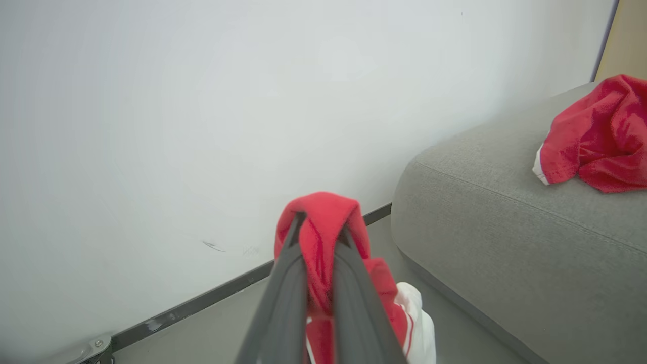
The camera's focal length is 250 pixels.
What's the camera depth reading for the spot at pixel (71, 51) (centimetres)?

37.6 cm.

How far does the spot at pixel (430, 131) lie from the point of view of this shot (centimetres)?

86.2 cm.

Is the spot at pixel (302, 40) nearer to the point the photo was taken from than the spot at pixel (522, 256)? (Y/N)

N.

